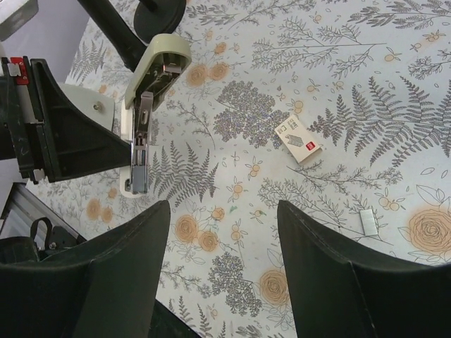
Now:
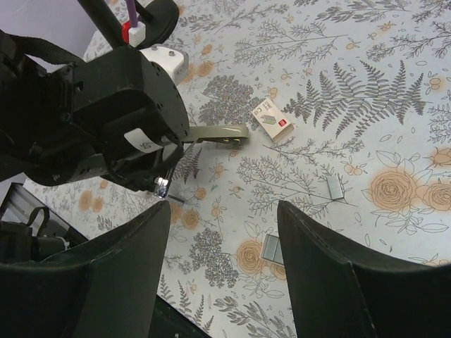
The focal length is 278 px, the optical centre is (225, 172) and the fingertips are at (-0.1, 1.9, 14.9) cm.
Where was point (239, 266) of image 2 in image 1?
[263, 296]
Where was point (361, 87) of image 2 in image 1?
[401, 109]
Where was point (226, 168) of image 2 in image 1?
[246, 189]
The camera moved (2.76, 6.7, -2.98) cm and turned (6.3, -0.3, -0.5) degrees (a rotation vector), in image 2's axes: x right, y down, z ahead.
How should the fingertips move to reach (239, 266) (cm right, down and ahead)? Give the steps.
Same point in image 1: (263, 296)
Lens distortion: small
With the camera's turn undone = (263, 296) rotated by (-6.3, 0.3, 0.5) degrees = (265, 335)
Shift in y = 335 - 266 = 69 px
Pixels from centre = 335 - 172 = 163 px
Depth = (focal length · move down - pixels from centre · move ahead) / shift = (278 · 6.7 - 163 · (-2.98)) / 69 = (1862.6 - (-485.74)) / 69 = 2348.34 / 69 = 34.0 cm
Right of the camera ≈ 1.7 cm
Down from the camera ≈ 11.7 cm
Offset = (right, down, depth) - fingertips = (1.7, 11.7, 34.0) - (-0.1, 1.9, 14.9) = (1.8, 9.8, 19.1) cm
Is that point where the fingertips would close? no
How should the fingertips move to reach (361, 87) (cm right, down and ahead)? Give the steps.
Same point in image 1: (401, 109)
Lens distortion: small
With the camera's turn undone = (401, 109) rotated by (-6.3, 0.3, 0.5) degrees = (400, 142)
Shift in y = 142 - 87 = 55 px
Pixels from centre = 142 - 172 = -30 px
Depth = (focal length · move down - pixels from centre · move ahead) / shift = (278 · 6.7 - (-30) · (-2.98)) / 55 = (1862.6 - 89.4) / 55 = 1773.2 / 55 = 32.2 cm
Right of the camera ≈ 15.9 cm
Down from the camera ≈ -9.9 cm
Offset = (right, down, depth) - fingertips = (15.9, -9.9, 32.2) - (-0.1, 1.9, 14.9) = (16.0, -11.8, 17.3) cm
Is that point where the fingertips would close? no
